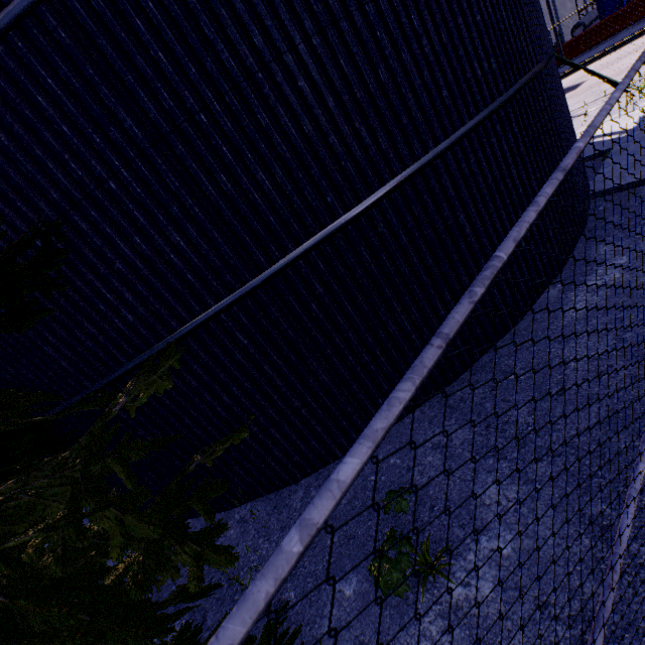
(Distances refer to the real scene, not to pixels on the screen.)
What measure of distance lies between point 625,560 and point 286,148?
474cm

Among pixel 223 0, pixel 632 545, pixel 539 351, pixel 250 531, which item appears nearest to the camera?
pixel 632 545

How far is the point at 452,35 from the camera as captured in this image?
13.2ft

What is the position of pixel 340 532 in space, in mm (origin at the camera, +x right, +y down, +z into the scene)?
(219, 2611, 4008)

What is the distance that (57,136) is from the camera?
10.4ft

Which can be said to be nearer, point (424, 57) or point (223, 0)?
point (223, 0)

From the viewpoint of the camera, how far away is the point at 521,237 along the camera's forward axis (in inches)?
37.4

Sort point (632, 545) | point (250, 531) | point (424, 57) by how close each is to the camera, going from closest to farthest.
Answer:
1. point (632, 545)
2. point (424, 57)
3. point (250, 531)

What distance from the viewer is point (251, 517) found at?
5.06 metres

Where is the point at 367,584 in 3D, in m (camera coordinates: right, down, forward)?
(0.47, 2.73, 3.37)

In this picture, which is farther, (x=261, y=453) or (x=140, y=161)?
(x=261, y=453)

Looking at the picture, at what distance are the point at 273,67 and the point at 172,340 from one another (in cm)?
322

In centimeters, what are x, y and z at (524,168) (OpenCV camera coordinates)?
(307, -233, 490)

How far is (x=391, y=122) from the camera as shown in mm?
3832

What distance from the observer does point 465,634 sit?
8.70 feet

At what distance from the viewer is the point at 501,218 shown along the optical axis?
4750 millimetres

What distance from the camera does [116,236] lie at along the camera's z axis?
3555mm

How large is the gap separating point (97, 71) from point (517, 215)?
17.9 ft

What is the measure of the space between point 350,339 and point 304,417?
1.35m

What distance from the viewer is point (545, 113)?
5.29 m

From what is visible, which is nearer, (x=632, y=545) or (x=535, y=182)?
(x=632, y=545)

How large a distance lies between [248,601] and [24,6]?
4616 millimetres

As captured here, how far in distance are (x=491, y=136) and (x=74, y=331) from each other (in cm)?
612
